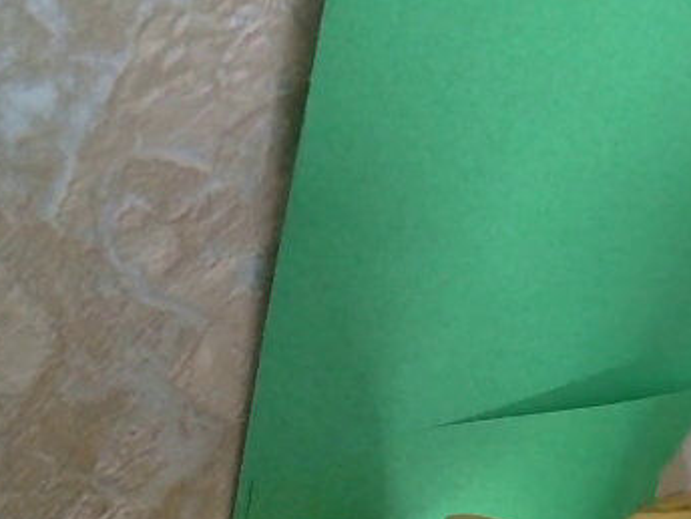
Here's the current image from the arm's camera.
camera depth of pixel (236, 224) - 3 inches.
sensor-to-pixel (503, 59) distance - 3 inches.
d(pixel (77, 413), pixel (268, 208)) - 1 inch.
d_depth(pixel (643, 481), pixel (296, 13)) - 3 inches.
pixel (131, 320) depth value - 3 inches.
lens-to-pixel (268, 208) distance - 3 inches.
